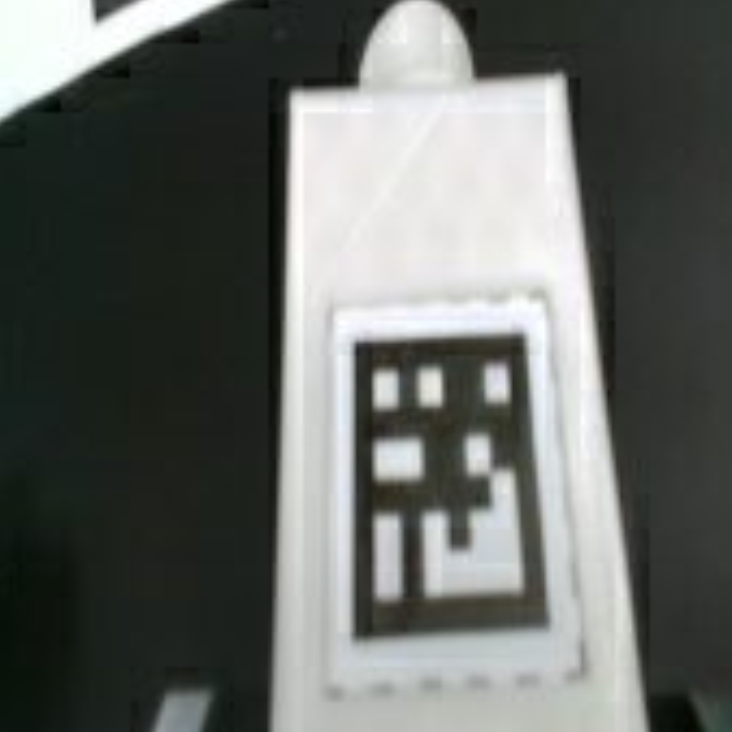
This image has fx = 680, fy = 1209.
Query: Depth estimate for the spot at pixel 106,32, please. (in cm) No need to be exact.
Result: 25 cm from the camera.
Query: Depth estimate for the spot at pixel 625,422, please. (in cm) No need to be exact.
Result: 19 cm from the camera.
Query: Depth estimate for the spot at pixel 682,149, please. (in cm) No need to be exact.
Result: 21 cm from the camera.
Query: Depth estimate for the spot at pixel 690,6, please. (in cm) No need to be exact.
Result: 22 cm from the camera.
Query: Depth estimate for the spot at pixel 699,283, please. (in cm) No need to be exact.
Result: 20 cm from the camera.
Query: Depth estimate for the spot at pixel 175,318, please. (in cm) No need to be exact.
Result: 22 cm from the camera.
